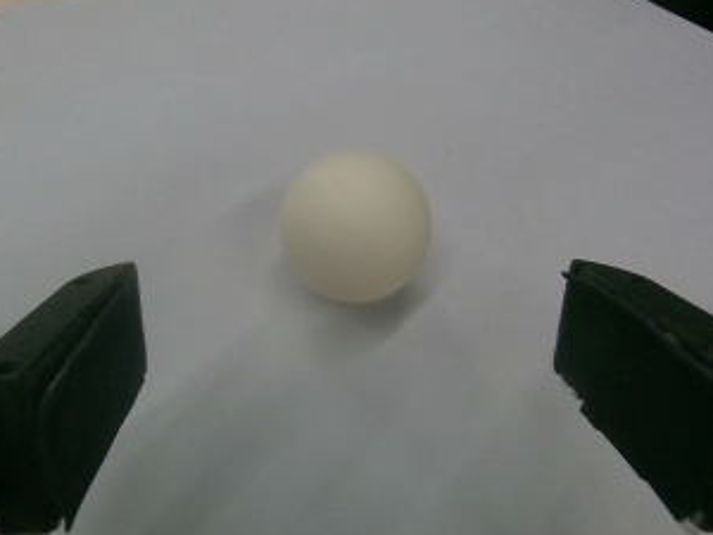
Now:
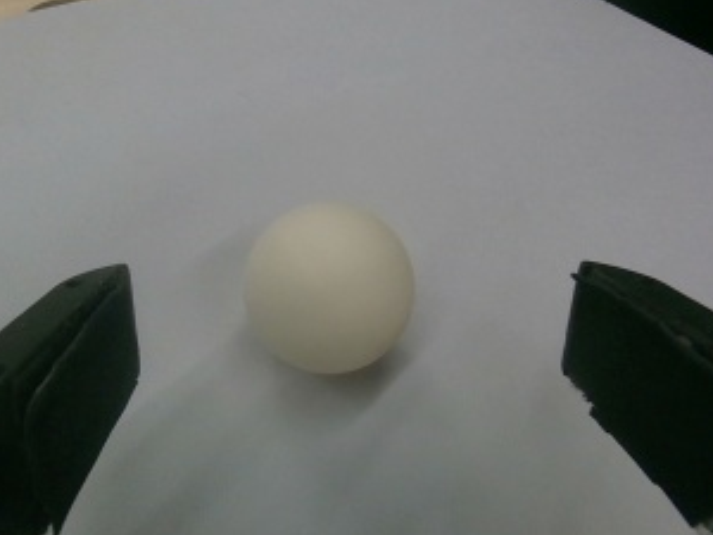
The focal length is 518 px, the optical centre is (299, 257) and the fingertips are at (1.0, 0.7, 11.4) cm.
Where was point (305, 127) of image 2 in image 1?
[325, 97]
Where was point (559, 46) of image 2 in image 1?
[564, 24]
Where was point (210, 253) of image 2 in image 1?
[241, 210]
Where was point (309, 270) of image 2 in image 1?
[341, 208]
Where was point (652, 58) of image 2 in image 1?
[654, 35]
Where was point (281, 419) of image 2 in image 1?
[312, 347]
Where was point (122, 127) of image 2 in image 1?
[150, 101]
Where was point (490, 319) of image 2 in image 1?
[500, 267]
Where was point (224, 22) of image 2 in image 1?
[244, 3]
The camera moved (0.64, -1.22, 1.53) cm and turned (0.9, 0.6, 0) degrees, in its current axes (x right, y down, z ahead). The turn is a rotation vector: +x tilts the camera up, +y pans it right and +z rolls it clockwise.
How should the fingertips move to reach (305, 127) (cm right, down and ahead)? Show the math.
Match in image 1: (325, 97)
Lens distortion: small
Corrected for the turn = (325, 97) rotated by (-0.9, -0.6, 0) degrees = (319, 106)
Parallax in y = 106 - 127 = -21 px
Pixels from centre = 106 - 257 = -151 px
Depth = (focal length × move down - pixels from centre × move ahead) / parallax = (518 × (-1.22) - (-151) × 1.53) / (-21) = (-631.96 - (-231.03)) / (-21) = -400.93 / (-21) = 19.1 cm
Right of the camera = (x - centre x) × depth / focal length = (305 - 299) × 19.1 / 518 = 0.2 cm
Down from the camera = (y - centre y) × depth / focal length = (127 - 257) × 19.1 / 518 = -4.8 cm
Offset = (right, down, depth) - fingertips = (0.2, -4.8, 19.1) - (1.0, 0.7, 11.4) = (-0.8, -5.5, 7.7) cm
If I closed now, would that point be between the fingertips? no
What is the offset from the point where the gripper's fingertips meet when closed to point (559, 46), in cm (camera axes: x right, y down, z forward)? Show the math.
Match in image 1: (564, 24)
Lens distortion: small
Corrected for the turn = (564, 24) rotated by (-0.9, -0.6, 0) degrees = (555, 35)
Parallax in y = 35 - 46 = -11 px
Pixels from centre = 35 - 257 = -222 px
Depth = (focal length × move down - pixels from centre × move ahead) / parallax = (518 × (-1.22) - (-222) × 1.53) / (-11) = (-631.96 - (-339.66)) / (-11) = -292.3 / (-11) = 26.6 cm
Right of the camera = (x - centre x) × depth / focal length = (559 - 299) × 26.6 / 518 = 13.4 cm
Down from the camera = (y - centre y) × depth / focal length = (46 - 257) × 26.6 / 518 = -10.8 cm
Offset = (right, down, depth) - fingertips = (13.4, -10.8, 26.6) - (1.0, 0.7, 11.4) = (12.4, -11.5, 15.2) cm
If I closed now, would that point be between the fingertips? no
